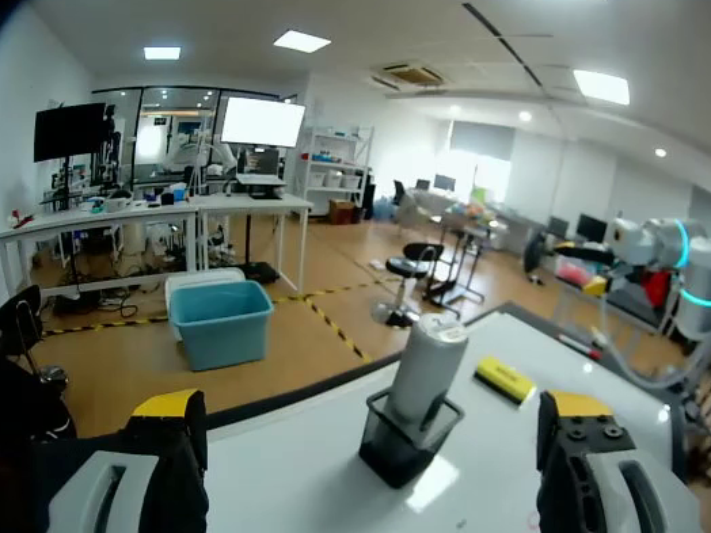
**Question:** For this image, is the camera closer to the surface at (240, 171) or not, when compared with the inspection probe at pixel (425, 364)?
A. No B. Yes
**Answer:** A. No

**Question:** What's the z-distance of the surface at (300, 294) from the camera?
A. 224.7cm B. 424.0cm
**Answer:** A. 224.7cm

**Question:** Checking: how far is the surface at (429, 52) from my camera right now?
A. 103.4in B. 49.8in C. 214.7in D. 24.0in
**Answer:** A. 103.4in

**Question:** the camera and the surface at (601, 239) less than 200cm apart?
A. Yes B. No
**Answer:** B. No

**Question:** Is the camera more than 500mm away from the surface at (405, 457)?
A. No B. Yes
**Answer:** A. No

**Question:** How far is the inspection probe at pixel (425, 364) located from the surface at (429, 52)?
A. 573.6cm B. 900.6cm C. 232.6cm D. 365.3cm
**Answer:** D. 365.3cm

